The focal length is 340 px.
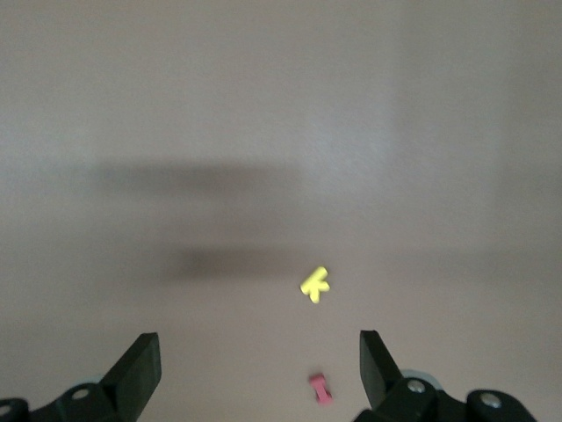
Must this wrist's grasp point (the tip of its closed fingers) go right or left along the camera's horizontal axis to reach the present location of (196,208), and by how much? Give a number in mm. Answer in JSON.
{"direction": "left", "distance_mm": 74}

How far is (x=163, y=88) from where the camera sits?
0.318 meters

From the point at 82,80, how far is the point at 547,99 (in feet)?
1.448

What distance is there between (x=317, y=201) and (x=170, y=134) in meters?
0.154

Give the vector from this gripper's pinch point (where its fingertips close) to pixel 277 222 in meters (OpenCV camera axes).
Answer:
(0.006, -0.050, 0.170)

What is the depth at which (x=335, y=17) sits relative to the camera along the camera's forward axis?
311 mm

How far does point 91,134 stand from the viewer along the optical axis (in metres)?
0.322

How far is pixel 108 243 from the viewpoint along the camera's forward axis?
13.17 inches

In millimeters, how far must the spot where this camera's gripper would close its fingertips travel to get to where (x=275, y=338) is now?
197

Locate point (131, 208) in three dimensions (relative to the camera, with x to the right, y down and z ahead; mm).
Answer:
(-148, -4, 331)

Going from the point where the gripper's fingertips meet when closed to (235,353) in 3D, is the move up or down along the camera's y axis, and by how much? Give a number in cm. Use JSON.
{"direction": "down", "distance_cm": 8.6}

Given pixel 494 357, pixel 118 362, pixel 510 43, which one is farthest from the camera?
pixel 494 357

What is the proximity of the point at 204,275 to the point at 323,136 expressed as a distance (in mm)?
180

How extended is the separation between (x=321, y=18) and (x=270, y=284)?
25.7cm

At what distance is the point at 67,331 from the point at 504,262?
1.478ft

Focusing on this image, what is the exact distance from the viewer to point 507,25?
0.313 meters

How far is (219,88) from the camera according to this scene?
318mm

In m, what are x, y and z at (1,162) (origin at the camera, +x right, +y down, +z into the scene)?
(-0.271, -0.048, 0.324)

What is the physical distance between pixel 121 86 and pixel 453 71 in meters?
0.313

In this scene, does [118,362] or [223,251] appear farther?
[223,251]

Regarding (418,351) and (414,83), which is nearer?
(414,83)

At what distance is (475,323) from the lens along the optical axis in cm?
34.7

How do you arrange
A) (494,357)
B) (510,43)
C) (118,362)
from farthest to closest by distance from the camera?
(494,357) > (510,43) > (118,362)

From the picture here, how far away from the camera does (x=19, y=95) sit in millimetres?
317

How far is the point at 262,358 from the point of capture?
35.0 centimetres

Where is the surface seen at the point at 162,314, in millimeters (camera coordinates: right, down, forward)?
(-122, 103, 344)
